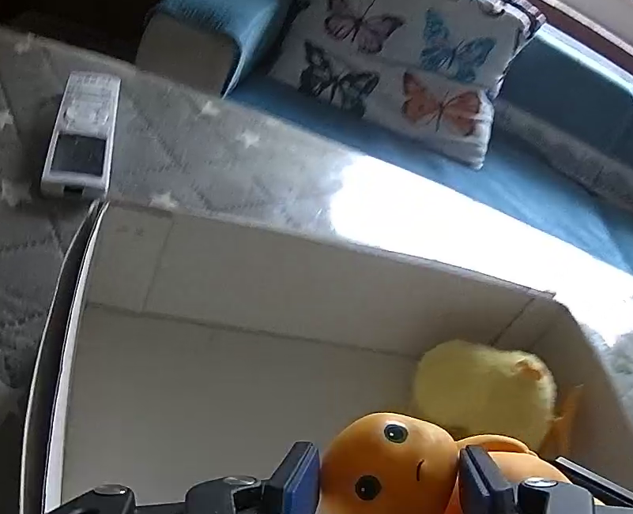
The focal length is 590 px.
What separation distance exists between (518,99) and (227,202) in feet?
5.075

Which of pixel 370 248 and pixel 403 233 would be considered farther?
pixel 403 233

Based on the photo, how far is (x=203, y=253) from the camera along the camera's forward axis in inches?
10.61

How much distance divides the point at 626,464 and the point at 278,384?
0.190 metres

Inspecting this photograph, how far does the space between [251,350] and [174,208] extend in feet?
0.291

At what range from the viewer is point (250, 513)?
99 millimetres

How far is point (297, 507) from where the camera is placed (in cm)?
10.4

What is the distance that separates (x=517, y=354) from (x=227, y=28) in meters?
0.996

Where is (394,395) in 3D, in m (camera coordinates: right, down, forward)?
(0.043, 0.076, 0.315)

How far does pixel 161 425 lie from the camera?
0.247 meters

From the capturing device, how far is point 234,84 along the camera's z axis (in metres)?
1.205

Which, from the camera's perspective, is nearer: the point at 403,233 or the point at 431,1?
the point at 403,233

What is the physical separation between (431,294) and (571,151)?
166.3cm

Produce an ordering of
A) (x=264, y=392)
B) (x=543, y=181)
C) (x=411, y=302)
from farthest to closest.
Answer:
(x=543, y=181) → (x=411, y=302) → (x=264, y=392)

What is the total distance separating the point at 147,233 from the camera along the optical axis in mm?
255

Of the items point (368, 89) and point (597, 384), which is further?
point (368, 89)

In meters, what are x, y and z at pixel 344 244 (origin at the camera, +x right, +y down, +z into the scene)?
(0.013, -0.006, 0.285)

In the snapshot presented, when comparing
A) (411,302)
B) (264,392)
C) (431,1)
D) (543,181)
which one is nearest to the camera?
(264,392)

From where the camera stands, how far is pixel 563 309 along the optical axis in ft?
1.105

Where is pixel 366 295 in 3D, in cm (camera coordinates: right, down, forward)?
(2.6, 2.0, 30.6)

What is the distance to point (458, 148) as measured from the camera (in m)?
1.473

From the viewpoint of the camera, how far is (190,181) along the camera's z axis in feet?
1.354

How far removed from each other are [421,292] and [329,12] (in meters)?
1.319
